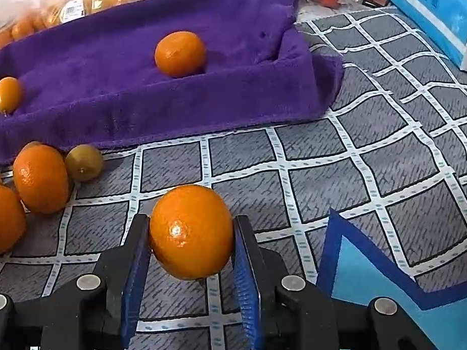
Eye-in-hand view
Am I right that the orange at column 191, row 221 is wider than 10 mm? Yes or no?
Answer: yes
